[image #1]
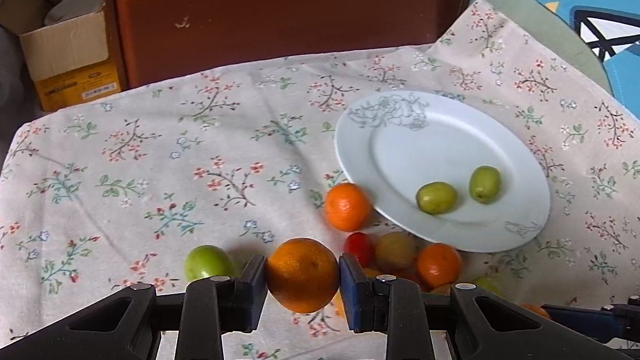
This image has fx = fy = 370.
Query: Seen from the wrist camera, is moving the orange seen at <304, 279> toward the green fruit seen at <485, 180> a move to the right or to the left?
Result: right
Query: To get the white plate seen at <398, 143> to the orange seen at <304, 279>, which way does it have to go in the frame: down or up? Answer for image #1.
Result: down
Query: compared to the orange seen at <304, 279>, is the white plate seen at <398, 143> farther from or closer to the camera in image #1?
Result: farther
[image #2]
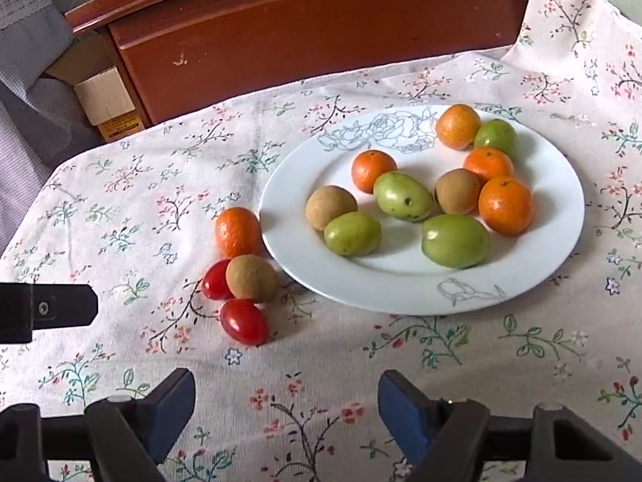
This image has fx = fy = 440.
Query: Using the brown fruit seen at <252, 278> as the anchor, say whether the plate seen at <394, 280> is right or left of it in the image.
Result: right
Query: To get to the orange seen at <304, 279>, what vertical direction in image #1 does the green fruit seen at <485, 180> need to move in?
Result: down
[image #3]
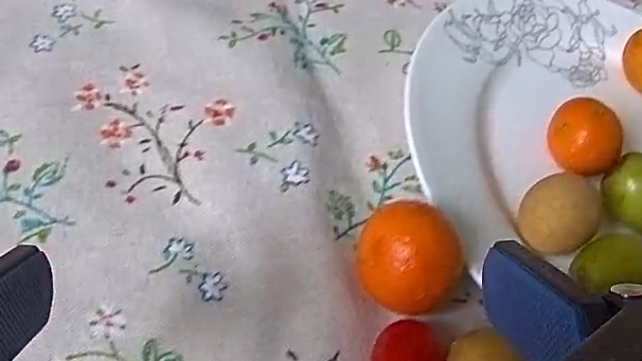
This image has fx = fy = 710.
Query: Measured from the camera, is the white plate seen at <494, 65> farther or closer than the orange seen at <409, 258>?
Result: farther
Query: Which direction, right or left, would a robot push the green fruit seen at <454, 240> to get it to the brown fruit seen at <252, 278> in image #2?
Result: left
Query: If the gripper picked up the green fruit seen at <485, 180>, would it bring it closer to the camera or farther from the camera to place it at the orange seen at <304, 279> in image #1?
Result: closer
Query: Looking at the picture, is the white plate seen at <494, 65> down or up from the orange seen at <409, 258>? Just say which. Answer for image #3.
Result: up
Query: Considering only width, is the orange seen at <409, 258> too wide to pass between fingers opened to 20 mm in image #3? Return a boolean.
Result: True
